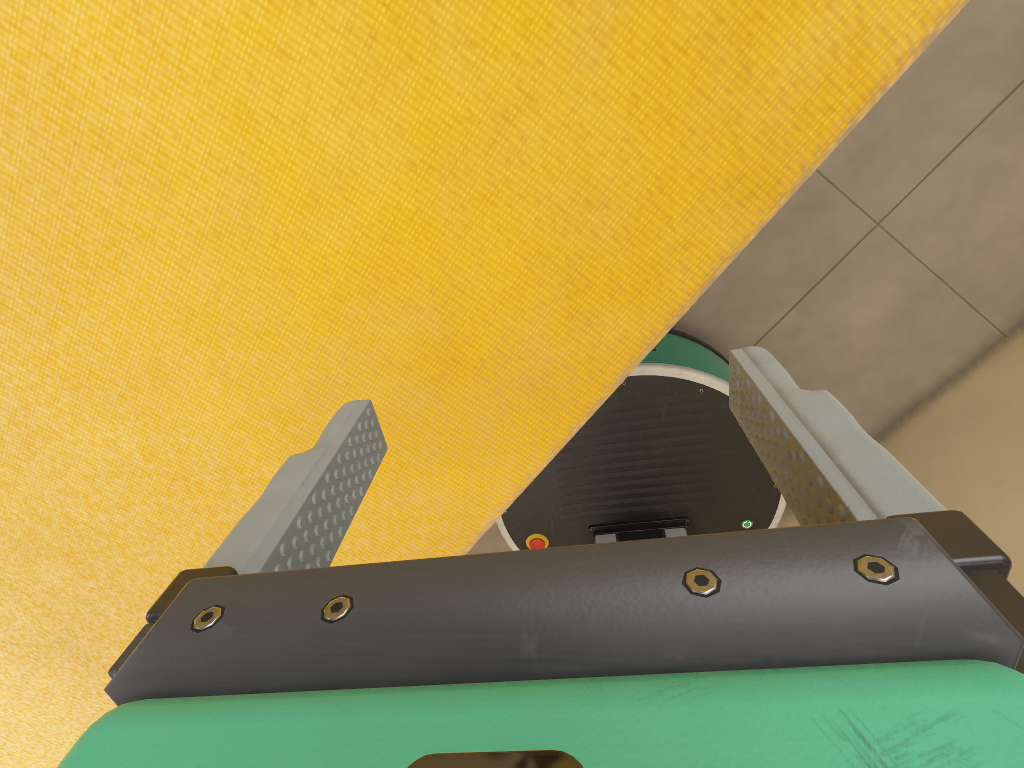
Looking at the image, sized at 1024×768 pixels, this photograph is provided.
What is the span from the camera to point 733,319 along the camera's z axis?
111.0cm

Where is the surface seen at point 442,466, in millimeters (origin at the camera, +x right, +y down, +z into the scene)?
(-50, 59, 372)

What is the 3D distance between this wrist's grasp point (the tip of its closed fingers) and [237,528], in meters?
0.091

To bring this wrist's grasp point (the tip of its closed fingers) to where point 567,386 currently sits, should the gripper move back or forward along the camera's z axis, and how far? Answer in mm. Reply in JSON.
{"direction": "forward", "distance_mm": 171}

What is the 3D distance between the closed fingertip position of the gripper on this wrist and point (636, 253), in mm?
163

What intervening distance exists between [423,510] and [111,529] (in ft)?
0.867

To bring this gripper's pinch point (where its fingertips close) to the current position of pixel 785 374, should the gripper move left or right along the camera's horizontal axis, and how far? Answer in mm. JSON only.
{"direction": "right", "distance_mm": 60}

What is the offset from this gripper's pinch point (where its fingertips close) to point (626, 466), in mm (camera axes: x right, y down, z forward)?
(205, 150, 814)

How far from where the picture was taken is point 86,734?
0.208 ft

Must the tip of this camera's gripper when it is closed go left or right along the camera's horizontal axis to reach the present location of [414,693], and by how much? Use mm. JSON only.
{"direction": "left", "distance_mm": 22}

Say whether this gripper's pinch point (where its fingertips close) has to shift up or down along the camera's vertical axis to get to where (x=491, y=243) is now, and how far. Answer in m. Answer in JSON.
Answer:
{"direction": "up", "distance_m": 0.086}

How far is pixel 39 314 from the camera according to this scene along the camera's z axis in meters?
0.337

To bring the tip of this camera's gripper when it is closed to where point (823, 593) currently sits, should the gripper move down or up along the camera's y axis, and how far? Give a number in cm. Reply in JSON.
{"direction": "down", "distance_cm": 1.9}

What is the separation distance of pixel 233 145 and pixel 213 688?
0.295 m

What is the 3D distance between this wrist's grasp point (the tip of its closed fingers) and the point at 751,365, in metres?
0.060

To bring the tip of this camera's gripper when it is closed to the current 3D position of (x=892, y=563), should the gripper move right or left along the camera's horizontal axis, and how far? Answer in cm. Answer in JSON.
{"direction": "right", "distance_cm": 3.6}

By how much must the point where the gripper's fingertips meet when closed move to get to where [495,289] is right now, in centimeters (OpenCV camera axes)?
(-2.1, -6.2, 14.4)

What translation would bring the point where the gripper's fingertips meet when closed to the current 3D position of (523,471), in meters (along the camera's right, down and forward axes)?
(-0.002, 0.056, 0.205)

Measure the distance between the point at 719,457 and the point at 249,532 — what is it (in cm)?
95.3

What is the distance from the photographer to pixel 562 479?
3.283 ft
